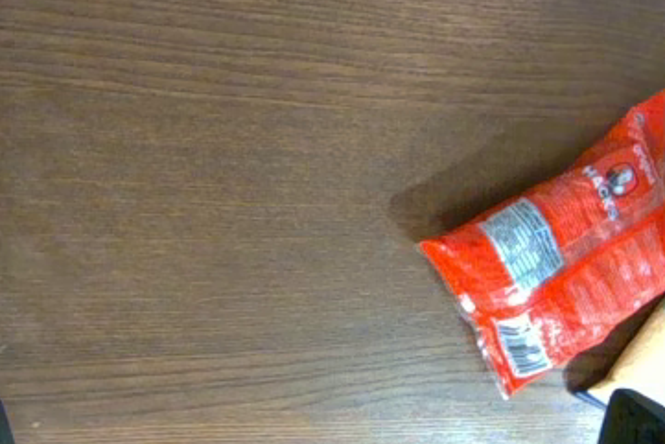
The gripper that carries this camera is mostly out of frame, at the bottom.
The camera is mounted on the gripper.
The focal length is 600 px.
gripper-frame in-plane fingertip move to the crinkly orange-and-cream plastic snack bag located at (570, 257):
Right by 5.4 inches / down by 3.5 inches.
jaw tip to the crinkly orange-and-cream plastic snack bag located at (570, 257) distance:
10.3 inches.
